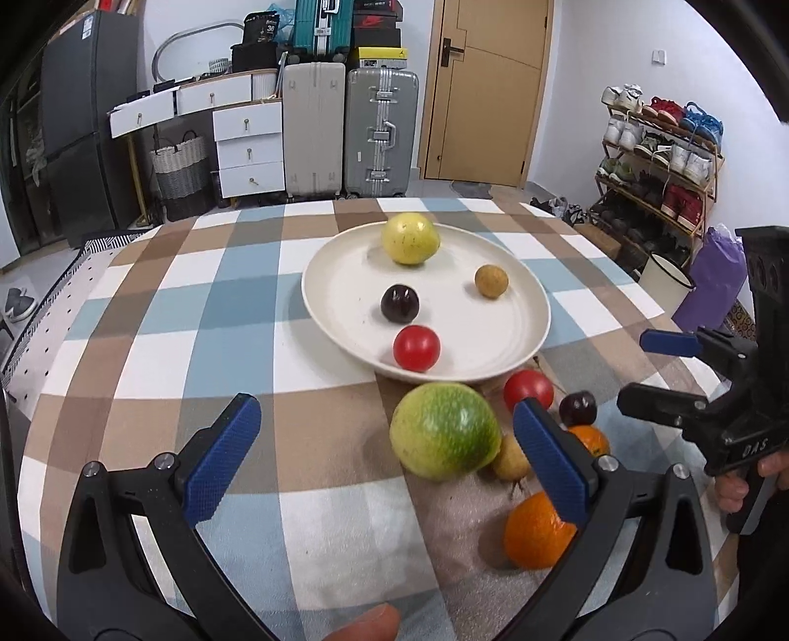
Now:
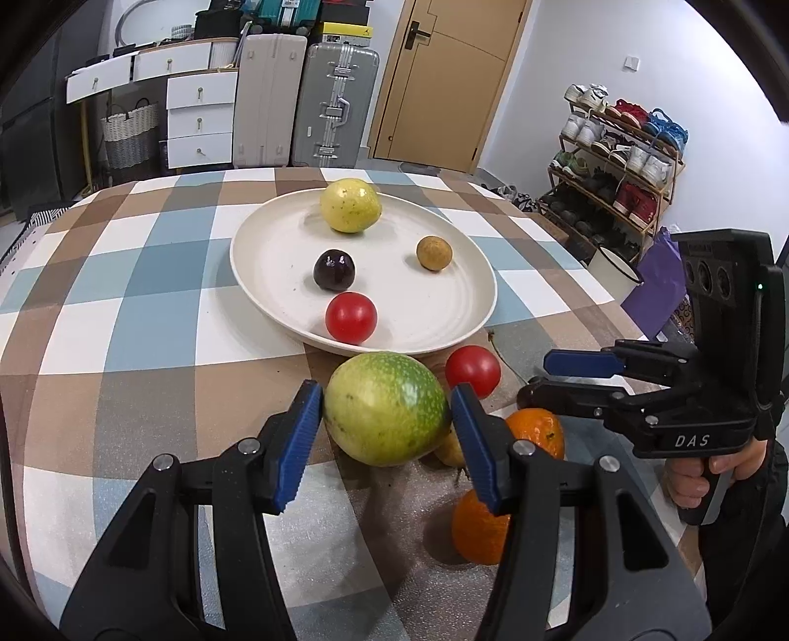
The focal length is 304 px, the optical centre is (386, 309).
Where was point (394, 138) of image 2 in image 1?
[442, 157]
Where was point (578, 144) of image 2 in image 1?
[621, 148]
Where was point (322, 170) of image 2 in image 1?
[378, 201]
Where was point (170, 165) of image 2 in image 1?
[224, 195]
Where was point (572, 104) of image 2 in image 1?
[610, 107]
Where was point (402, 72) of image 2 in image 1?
[442, 90]
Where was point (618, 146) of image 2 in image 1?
[659, 146]
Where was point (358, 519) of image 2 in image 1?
[421, 529]
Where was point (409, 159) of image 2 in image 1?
[459, 177]
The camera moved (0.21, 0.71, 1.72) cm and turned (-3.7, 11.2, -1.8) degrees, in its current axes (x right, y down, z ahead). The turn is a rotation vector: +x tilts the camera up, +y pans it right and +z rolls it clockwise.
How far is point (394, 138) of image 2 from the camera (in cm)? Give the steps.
Same point in image 1: (442, 157)
Lens distortion: too large to triangulate
Estimated depth ≈ 187.3 cm
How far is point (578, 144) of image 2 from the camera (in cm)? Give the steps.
Same point in image 1: (621, 148)
Lens distortion: too large to triangulate
Estimated depth ≈ 113.4 cm
